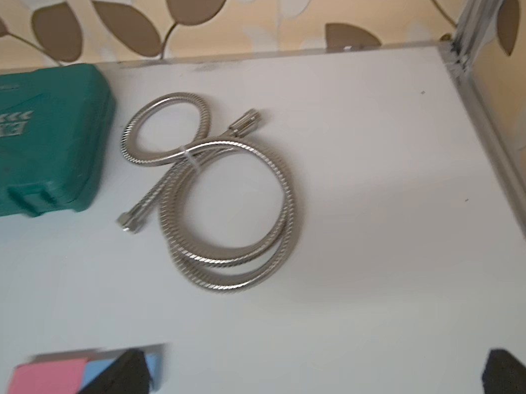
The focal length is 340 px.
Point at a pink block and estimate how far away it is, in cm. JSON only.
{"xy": [45, 381], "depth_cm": 29.5}
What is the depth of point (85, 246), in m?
0.375
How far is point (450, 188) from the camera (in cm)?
42.1
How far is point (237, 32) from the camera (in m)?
0.551
